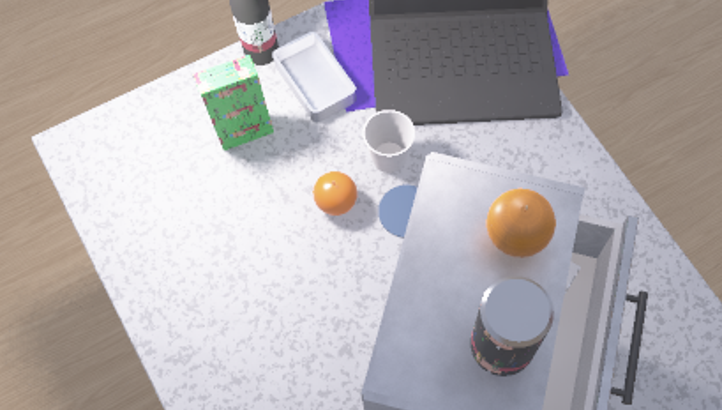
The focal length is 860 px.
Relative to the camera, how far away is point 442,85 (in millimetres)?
1442

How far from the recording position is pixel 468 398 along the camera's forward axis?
83.9 cm

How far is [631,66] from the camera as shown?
7.736ft

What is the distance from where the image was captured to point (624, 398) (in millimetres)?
898

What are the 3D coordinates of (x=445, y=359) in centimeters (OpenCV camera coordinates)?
(8.6, 15.6, 85.6)

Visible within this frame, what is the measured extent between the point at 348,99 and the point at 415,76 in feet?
0.401

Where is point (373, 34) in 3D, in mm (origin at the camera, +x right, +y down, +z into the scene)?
(22, -293, 1489)

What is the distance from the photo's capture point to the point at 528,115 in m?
1.413

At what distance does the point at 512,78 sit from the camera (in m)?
1.443

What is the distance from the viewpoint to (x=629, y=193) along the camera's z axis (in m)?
1.363

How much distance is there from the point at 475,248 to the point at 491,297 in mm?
154

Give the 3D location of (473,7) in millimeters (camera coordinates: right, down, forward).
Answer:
(197, -343, 1489)

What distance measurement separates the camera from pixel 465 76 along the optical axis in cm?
144.8

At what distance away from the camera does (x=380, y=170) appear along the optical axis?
1.396 m
